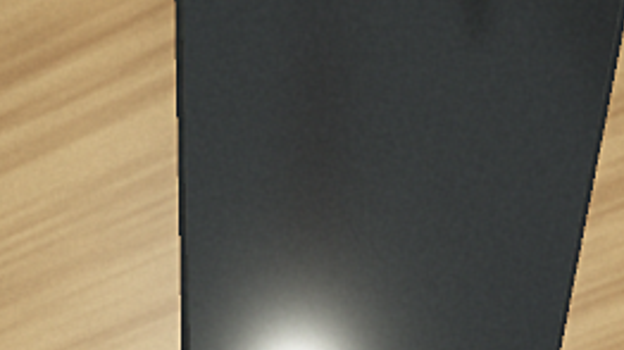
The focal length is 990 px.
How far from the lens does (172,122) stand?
0.595 ft

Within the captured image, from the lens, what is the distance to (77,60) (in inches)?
6.91

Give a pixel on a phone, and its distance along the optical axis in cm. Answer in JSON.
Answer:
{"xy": [382, 203], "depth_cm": 18.0}

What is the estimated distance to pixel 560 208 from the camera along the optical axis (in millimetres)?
179

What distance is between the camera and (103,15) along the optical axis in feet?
0.562

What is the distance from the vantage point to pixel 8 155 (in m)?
0.186
